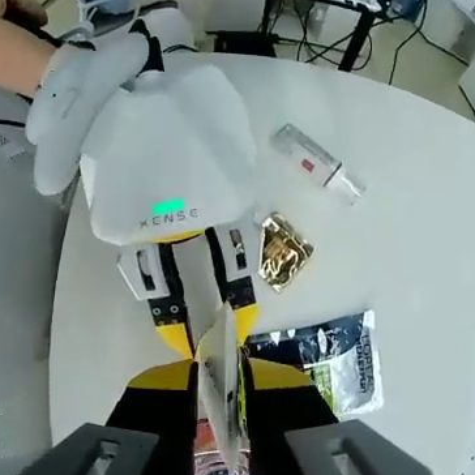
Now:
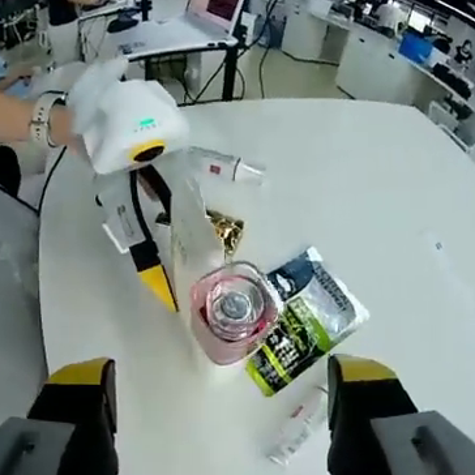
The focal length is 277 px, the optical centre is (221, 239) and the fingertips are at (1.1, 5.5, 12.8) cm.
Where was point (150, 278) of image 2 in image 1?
[169, 334]
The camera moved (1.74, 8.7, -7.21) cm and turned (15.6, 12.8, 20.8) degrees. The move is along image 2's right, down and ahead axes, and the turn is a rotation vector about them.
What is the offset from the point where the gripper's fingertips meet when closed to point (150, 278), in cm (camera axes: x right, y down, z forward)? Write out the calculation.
In image 1: (169, 334)
Lens distortion: small
With the camera's turn undone = (169, 334) rotated by (-15.6, -12.8, -20.8) degrees = (151, 466)
Shift in y = 466 - 278 = 188 px
Pixels from centre = 466 - 239 = 227 px
Depth = (focal length · move down - pixels from centre · move ahead) / shift = (277 · 8.7 - 227 · (-7.21)) / 188 = (2409.9 - (-1636.67)) / 188 = 4046.57 / 188 = 21.5 cm
Right of the camera ≈ -5.7 cm
Down from the camera ≈ 3.1 cm
Offset = (right, down, depth) - fingertips = (-5.7, 3.1, 21.5) - (1.1, 5.5, 12.8) = (-6.8, -2.4, 8.7) cm
Would the fingertips close on that exact spot? no
